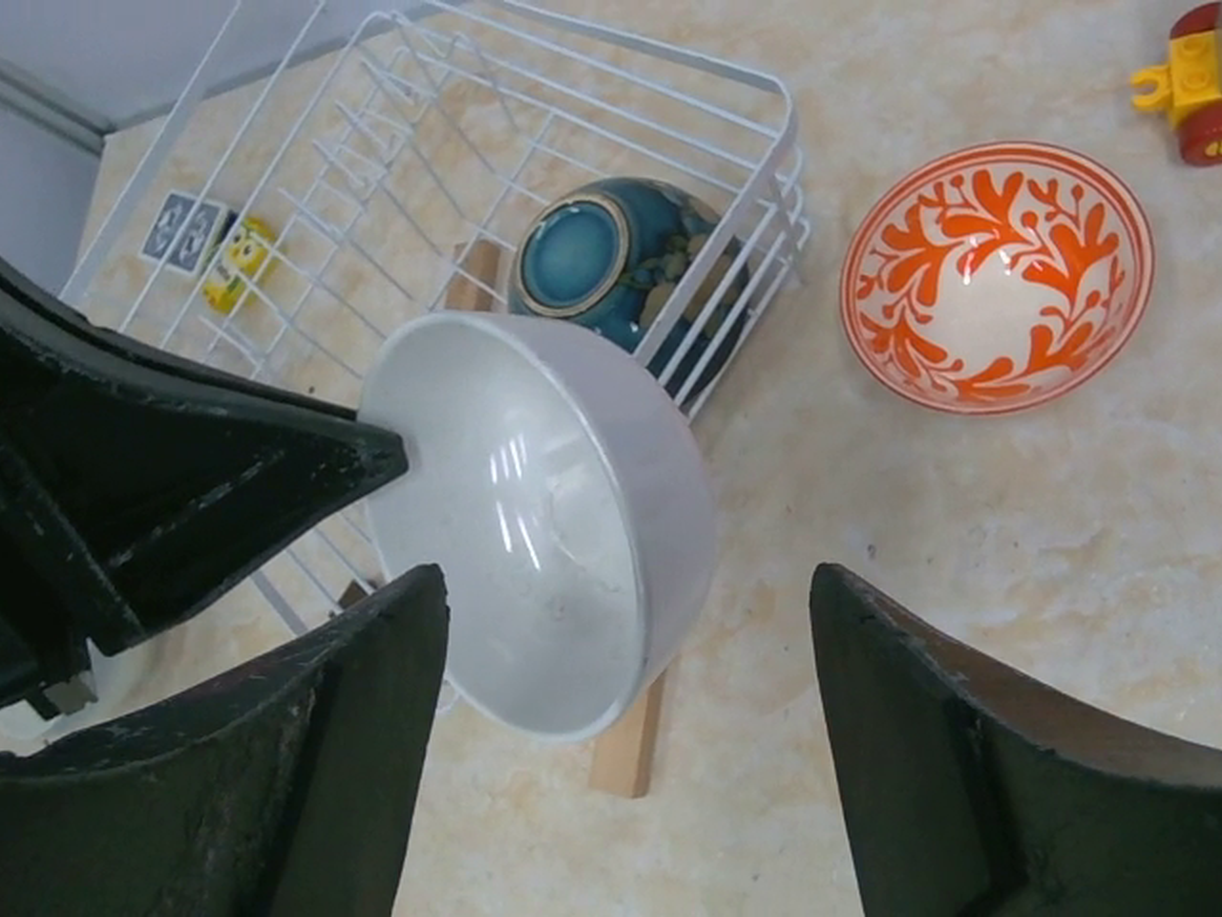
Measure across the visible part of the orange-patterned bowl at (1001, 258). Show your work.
True size ~ 11.4 cm
Opposite edges: (842, 278), (1152, 278)
Apparent size = 1152 - 842 = 310 px
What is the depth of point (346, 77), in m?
0.640
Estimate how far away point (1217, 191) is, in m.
0.346
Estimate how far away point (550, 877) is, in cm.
40.6
